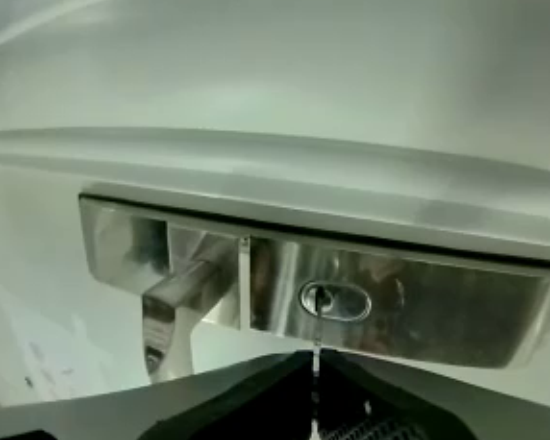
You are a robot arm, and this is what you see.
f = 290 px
Query: Of the spot at x=272, y=141 and the spot at x=270, y=235, which sits deeper in the scene?
Result: the spot at x=270, y=235
Query: Please determine whether the spot at x=462, y=108 is closer to the camera than the lock plate at x=439, y=310. Return a boolean.
Result: true
Query: Depth reading at the spot at x=395, y=391 (inches)?
Result: 2.8 inches
Query: Tell me the distance from the viewpoint to the spot at x=445, y=218. Use inches.
Result: 4.0 inches
